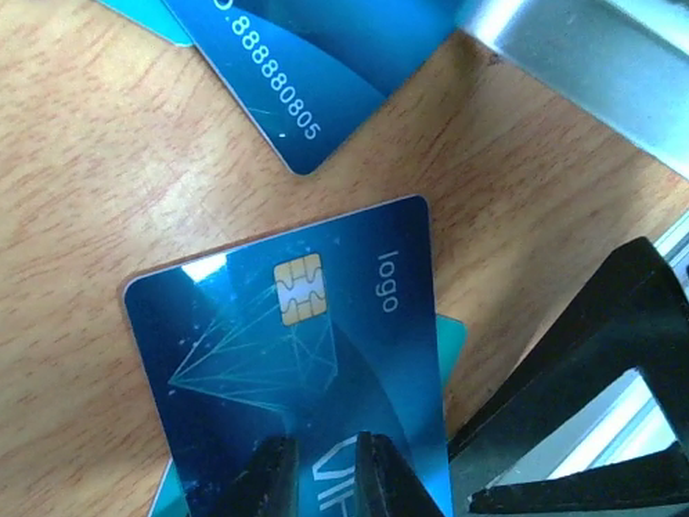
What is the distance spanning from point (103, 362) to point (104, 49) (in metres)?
0.042

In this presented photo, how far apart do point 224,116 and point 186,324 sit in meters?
0.031

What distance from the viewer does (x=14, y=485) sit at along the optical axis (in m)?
0.073

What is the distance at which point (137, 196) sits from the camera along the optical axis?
0.072 metres

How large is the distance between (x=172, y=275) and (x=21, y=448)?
0.032m

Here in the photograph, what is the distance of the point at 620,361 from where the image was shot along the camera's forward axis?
0.106 metres

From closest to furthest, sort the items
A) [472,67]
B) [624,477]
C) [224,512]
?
[224,512] → [472,67] → [624,477]

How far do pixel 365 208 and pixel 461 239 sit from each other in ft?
0.081

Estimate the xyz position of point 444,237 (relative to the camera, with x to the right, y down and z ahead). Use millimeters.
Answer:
(19, -4, 105)

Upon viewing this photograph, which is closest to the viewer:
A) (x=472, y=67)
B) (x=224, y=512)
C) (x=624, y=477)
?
(x=224, y=512)

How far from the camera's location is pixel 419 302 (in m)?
0.105

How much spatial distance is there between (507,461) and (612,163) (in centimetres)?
7.2

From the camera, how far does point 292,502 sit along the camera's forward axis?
0.090 meters

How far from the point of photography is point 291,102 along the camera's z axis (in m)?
0.079

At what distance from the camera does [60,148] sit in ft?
0.215

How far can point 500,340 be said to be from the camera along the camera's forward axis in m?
0.123

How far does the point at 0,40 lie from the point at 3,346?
0.037m

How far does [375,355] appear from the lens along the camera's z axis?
0.102 meters

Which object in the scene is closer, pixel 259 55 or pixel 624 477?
pixel 259 55

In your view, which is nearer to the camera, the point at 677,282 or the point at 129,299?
the point at 129,299

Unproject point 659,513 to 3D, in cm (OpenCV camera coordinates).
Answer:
(6.7, 5.5, 11.6)

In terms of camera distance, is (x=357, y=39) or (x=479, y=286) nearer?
(x=357, y=39)

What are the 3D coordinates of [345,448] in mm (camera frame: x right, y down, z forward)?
(0, 37, 103)
